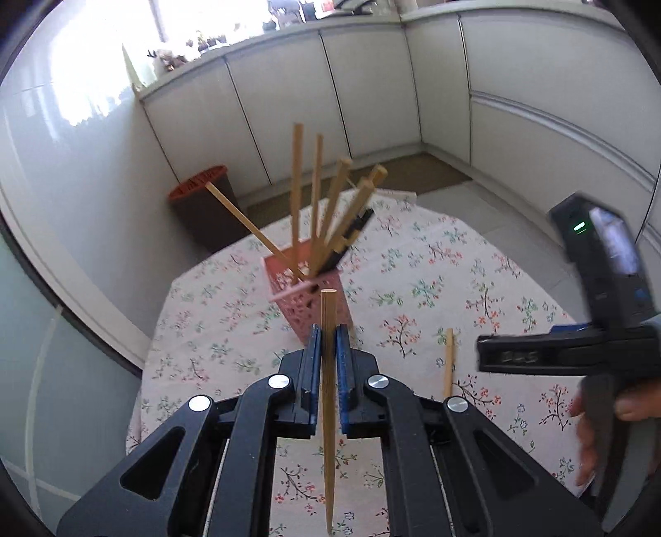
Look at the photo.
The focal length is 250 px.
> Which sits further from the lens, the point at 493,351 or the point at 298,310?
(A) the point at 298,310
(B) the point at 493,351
A
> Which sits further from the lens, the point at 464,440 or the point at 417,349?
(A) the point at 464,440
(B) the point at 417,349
B
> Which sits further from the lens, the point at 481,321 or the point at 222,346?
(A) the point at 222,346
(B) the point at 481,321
A
